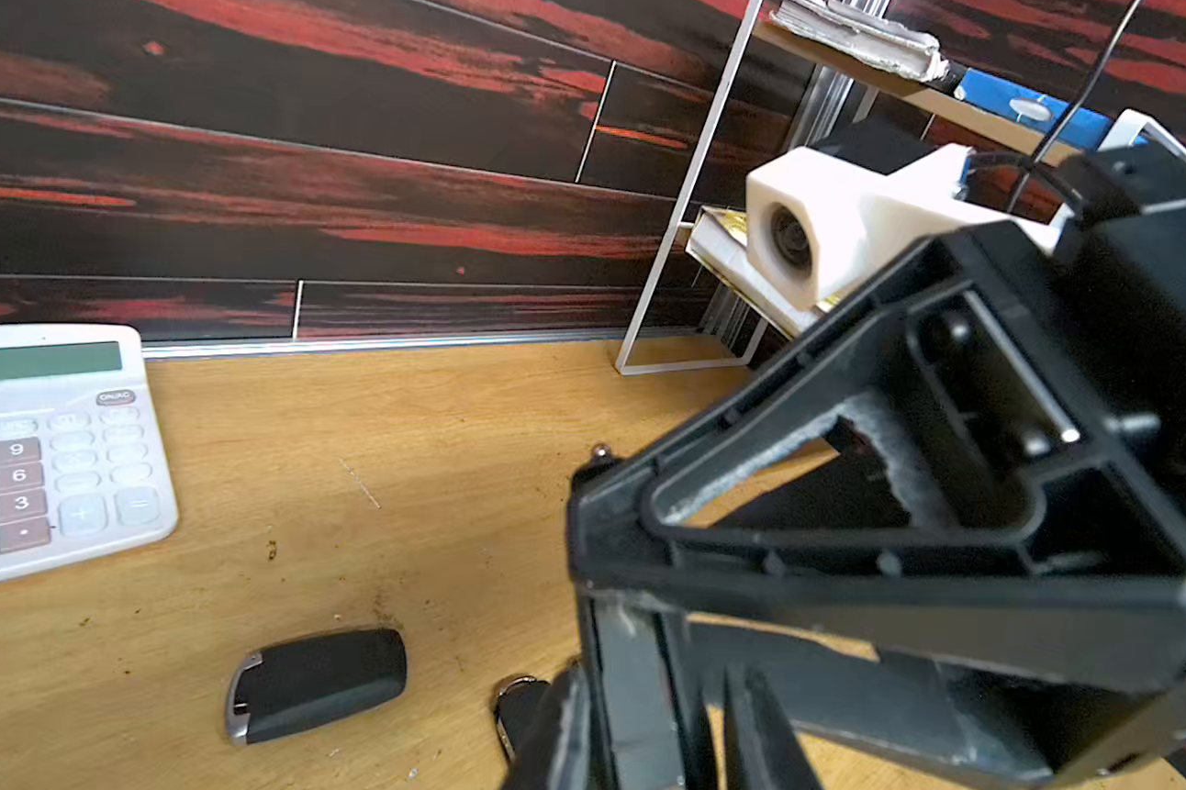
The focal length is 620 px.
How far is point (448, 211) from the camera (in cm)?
55.3
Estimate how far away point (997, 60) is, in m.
0.602
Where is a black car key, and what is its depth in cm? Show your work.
Pixel: (304, 684)
Edges: (302, 637), (324, 723)
Size in pixels = sqrt((324 - 302)**2 + (723 - 637)**2) = 89 px
True size ~ 4.0 cm
Distance = focal length * true size / size in pixels = 620 * 4.0 / 89 = 27.9 cm
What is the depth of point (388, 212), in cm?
52.2
